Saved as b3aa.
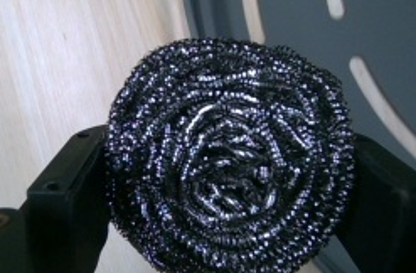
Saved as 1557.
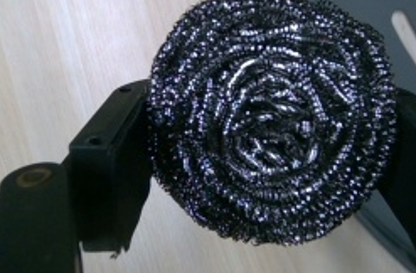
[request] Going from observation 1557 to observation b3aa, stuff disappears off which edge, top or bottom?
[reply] bottom
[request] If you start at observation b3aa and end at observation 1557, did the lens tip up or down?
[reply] down
